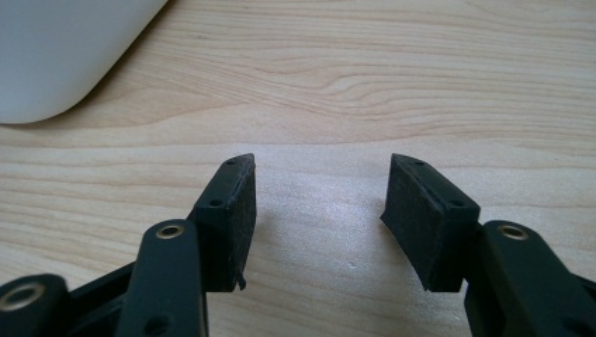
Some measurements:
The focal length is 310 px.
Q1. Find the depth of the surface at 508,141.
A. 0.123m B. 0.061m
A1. A

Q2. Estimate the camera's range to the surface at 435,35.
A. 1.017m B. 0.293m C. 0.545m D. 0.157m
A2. D

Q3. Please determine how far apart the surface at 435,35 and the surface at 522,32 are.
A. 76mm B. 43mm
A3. B

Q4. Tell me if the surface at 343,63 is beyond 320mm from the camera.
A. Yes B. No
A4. B

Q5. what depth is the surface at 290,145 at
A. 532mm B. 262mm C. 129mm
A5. C

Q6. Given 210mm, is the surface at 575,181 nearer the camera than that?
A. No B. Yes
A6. B

